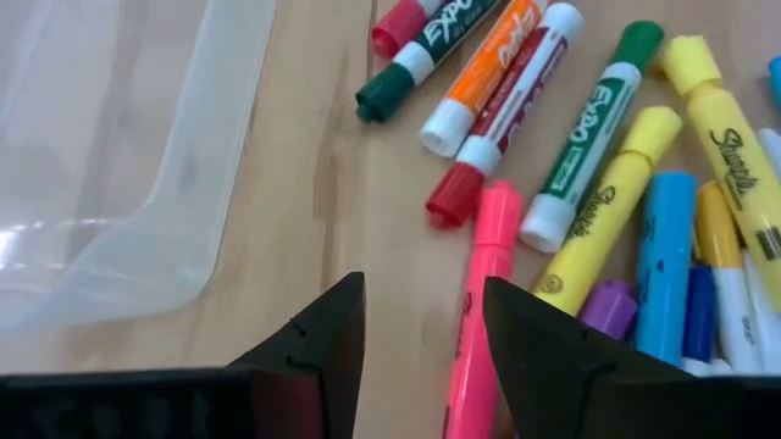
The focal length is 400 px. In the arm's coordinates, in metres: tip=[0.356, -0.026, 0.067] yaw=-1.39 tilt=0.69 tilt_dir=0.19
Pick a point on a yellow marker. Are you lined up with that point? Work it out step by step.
Yellow marker: at (604, 207)
Spot straight below the gripper: (420, 315)
Gap right in the picture ≈ 0.074 m
Gap up in the picture ≈ 0.039 m
Picture right, in the arm's axes = (cos(yaw), sin(yaw)) = (cos(-1.39), sin(-1.39)) = (0.180, -0.984)
Picture up, in the arm's axes = (-sin(yaw), cos(yaw)) = (0.984, 0.180)
Move = gap right × picture right + gap up × picture up = 0.074 × (0.180, -0.984) + 0.039 × (0.984, 0.180) = (0.052, -0.066) m
Target = tip + move = (0.356, -0.026) + (0.052, -0.066) = (0.408, -0.092) m
Distance to move = √(0.052² + (-0.066)²) = 0.084 m
Lined up (within 0.02 m)? 0.084 ≥ 0.02, so no
